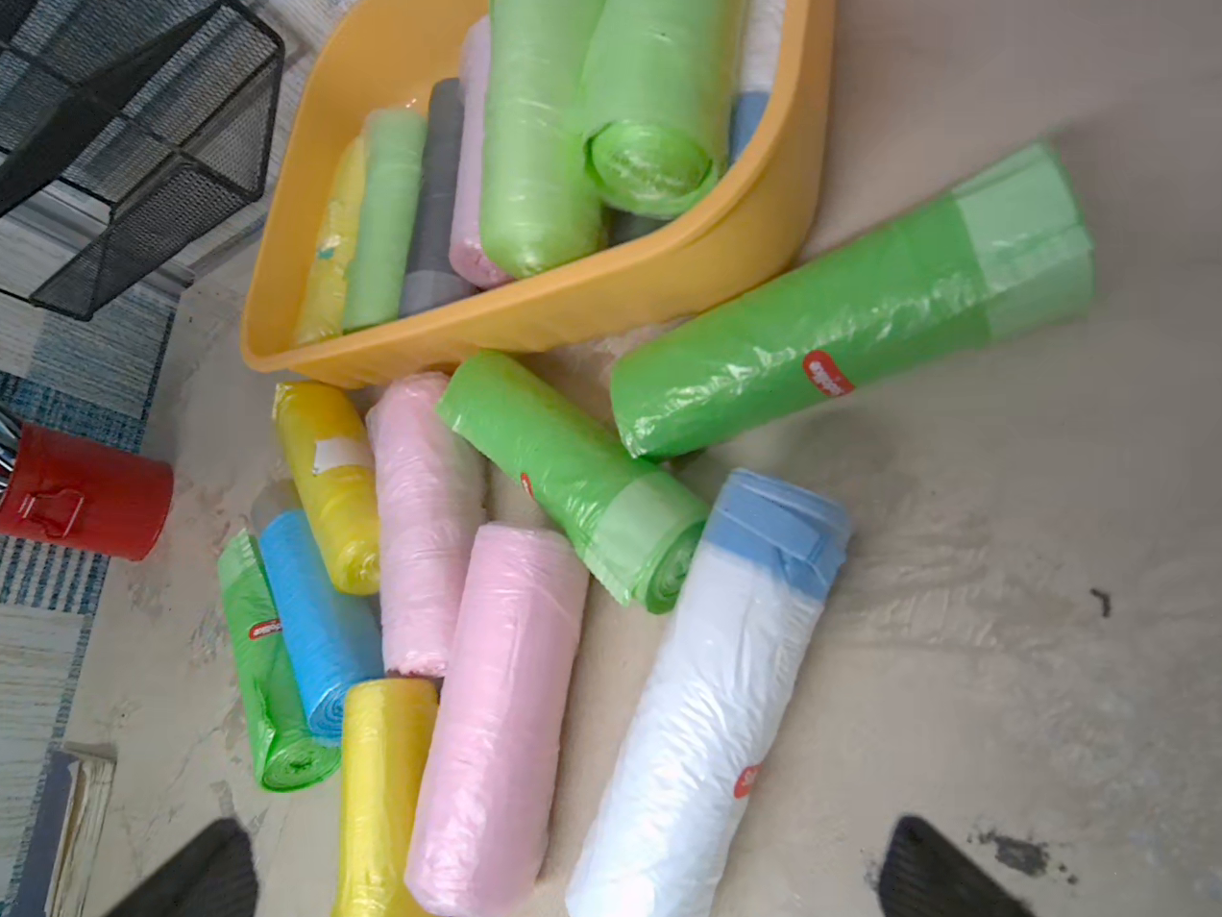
**Compare the pink roll seen at column 489, row 779 with the green roll seen at column 975, row 270: which one is closer to the camera?**
green roll

**What's the green roll seen at column 975, row 270's width? Report lengths in millimetres.**
42

